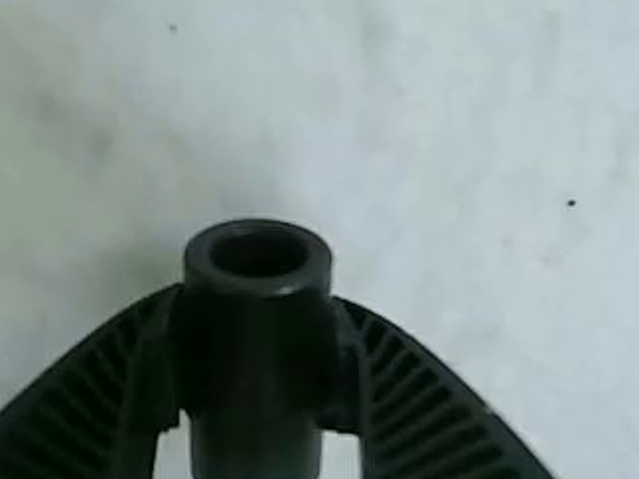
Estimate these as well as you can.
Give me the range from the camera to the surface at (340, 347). 11.9 cm
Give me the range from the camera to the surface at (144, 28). 13.1 cm
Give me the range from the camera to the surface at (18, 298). 13.6 cm
